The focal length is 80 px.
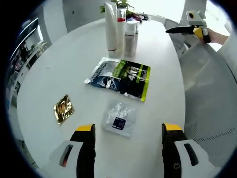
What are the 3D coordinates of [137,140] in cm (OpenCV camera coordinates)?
(2.1, 9.5, 12.9)

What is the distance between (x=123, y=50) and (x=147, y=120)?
0.229 meters

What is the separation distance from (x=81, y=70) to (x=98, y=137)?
199 millimetres

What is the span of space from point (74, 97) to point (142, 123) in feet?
0.565

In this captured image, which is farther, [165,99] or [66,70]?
[66,70]

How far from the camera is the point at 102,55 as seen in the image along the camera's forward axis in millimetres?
253

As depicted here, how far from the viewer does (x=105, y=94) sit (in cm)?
17.6

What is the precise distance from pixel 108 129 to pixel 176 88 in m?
0.206

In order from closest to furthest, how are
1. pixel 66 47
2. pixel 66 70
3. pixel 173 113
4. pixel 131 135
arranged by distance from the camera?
pixel 131 135
pixel 173 113
pixel 66 70
pixel 66 47

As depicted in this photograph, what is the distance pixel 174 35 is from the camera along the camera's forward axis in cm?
90.2

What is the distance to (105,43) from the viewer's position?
11.98 inches

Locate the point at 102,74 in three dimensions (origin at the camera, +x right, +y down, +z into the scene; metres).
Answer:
(-0.066, -0.047, 0.202)

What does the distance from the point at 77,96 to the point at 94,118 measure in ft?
0.249

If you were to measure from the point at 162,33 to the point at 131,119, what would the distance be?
0.714 meters

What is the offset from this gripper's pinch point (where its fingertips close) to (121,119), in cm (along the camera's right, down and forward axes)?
(-0.7, 0.5, 2.6)

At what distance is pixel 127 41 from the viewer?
191 mm

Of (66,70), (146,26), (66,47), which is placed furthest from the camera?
(146,26)

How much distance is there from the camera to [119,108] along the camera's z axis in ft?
0.528

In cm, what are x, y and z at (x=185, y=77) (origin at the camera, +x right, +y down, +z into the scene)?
(21.8, -5.1, 22.9)

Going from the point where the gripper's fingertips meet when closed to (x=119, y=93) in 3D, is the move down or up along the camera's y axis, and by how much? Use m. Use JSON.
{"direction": "up", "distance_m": 0.046}

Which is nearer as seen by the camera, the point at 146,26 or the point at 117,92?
the point at 117,92

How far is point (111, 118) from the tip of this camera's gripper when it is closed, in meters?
0.037

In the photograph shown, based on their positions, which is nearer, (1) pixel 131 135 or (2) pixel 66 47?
(1) pixel 131 135

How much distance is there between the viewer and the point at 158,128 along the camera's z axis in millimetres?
142

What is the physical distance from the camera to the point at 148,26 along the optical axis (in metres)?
0.560

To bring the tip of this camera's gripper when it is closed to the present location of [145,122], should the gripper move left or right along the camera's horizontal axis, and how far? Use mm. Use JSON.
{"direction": "right", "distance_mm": 41}

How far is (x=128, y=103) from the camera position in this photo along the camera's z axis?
0.548 feet
